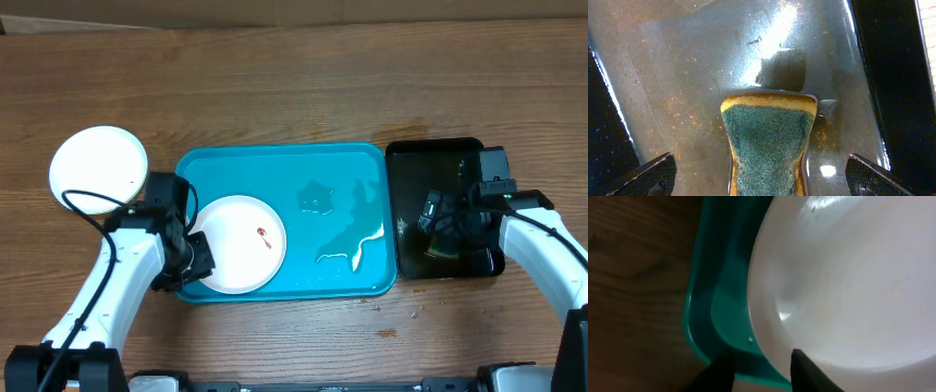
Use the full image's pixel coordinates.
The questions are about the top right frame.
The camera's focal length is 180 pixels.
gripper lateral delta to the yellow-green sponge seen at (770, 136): right 0.6 centimetres
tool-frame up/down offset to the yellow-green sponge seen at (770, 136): up 0.8 centimetres
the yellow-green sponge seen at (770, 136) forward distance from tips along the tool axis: 1.2 centimetres
